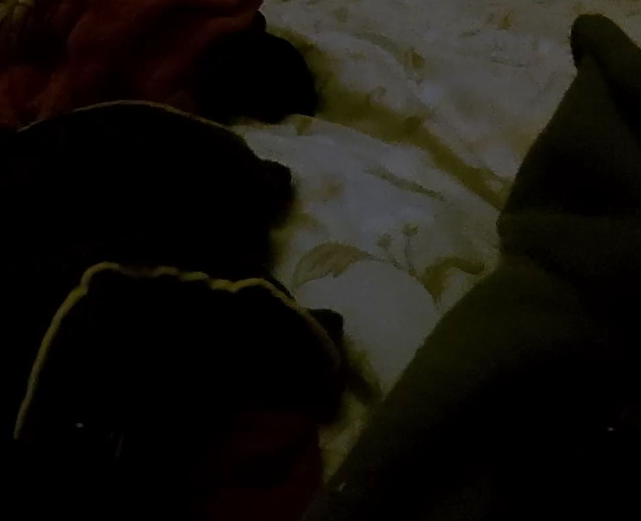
Q: Which one's further back, the white floral bedcover at column 405, row 114 or the point at column 348, row 415? Reply in plain English. (Use skip if it's out of view.)
A: The more distant is the white floral bedcover at column 405, row 114.
Q: What's the distance to the point at column 402, row 206 from the camera position in cm? A rough figure will do. Reply in plain English.
A: 27cm or so.
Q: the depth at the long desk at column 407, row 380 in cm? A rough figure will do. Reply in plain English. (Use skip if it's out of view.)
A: skip
